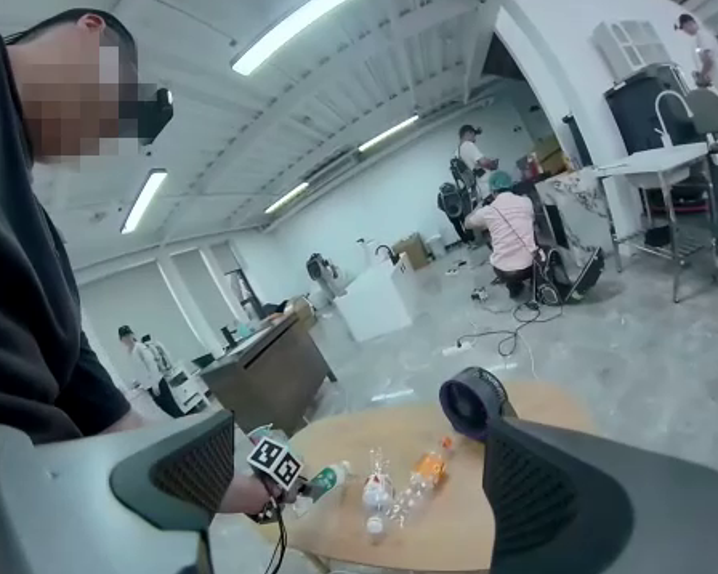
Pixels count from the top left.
Input: i need the depth for the surface at x=351, y=456
A. 0.63m
B. 1.23m
Output: A
Input: Range to the surface at x=364, y=493?
A. 0.12m
B. 0.85m
C. 0.45m
D. 0.23m
Output: C
Input: Report the depth value at the surface at x=265, y=199.
A. 1.21m
B. 8.69m
C. 2.33m
D. 4.50m
Output: D
Input: What's the spatial distance between the surface at x=265, y=199 and the surface at x=157, y=329?
A. 3.07m
B. 1.70m
C. 0.94m
Output: A
Input: Next: the surface at x=563, y=164 or the surface at x=157, y=329, which is closer to the camera?
A. the surface at x=563, y=164
B. the surface at x=157, y=329
Output: A
Input: Which is closer to where the photo was taken from, the surface at x=462, y=451 or the surface at x=297, y=180?
A. the surface at x=297, y=180
B. the surface at x=462, y=451
Output: B
